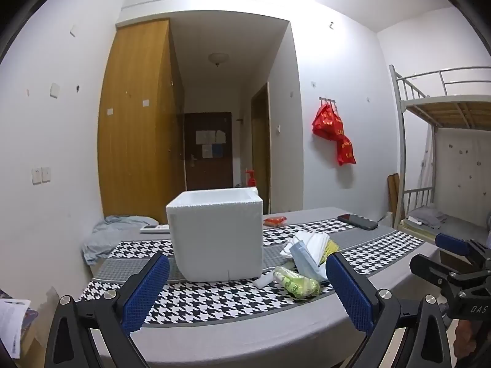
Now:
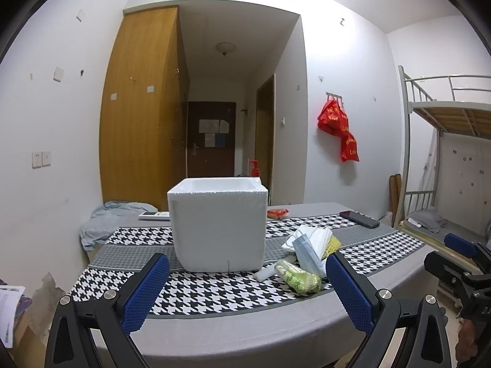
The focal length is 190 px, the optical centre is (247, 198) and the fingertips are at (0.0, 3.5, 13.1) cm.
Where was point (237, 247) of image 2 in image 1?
[235, 256]
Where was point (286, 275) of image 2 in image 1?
[284, 281]
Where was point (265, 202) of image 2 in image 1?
[261, 212]
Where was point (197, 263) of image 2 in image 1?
[198, 273]
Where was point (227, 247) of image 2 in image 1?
[226, 256]
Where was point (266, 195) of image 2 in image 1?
[261, 205]
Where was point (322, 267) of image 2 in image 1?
[321, 271]
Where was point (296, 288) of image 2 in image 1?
[295, 293]
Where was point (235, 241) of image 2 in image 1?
[233, 250]
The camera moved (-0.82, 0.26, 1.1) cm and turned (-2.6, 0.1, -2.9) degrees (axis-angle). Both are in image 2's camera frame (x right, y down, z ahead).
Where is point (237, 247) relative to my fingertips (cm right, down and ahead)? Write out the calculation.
Match in image 1: (235, 256)
Lens distortion: small
Corrected for the turn = (235, 256) rotated by (2.6, -0.1, 2.9) degrees = (232, 246)
Shift in x = 232 - 237 = -5 px, too small to triangulate
Estimated depth ≈ 31.9 cm
Right of the camera ≈ -1.8 cm
Down from the camera ≈ 8.4 cm
From the fingertips = (right, down, depth) - fingertips = (-1.8, 8.4, 31.9) - (0.0, 3.5, 13.1) = (-1.8, 4.9, 18.8) cm
Between the fingers? no
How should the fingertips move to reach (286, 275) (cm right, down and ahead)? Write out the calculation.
Match in image 1: (284, 281)
Lens distortion: small
Corrected for the turn = (284, 281) rotated by (2.6, -0.1, 2.9) degrees = (279, 273)
Shift in x = 279 - 286 = -7 px, too small to triangulate
Estimated depth ≈ 28.4 cm
Right of the camera ≈ 6.3 cm
Down from the camera ≈ 12.3 cm
From the fingertips = (right, down, depth) - fingertips = (6.3, 12.3, 28.4) - (0.0, 3.5, 13.1) = (6.3, 8.8, 15.3) cm
Between the fingers? no
